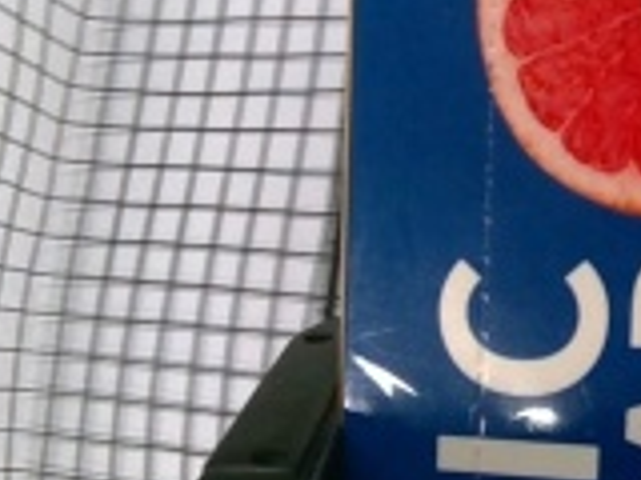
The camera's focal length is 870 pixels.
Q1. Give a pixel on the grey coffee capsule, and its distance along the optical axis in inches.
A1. I can't see the grey coffee capsule here.

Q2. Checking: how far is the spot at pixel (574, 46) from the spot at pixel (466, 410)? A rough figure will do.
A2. Around 1 inch

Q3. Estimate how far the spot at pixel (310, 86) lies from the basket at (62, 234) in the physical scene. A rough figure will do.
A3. Around 4 inches

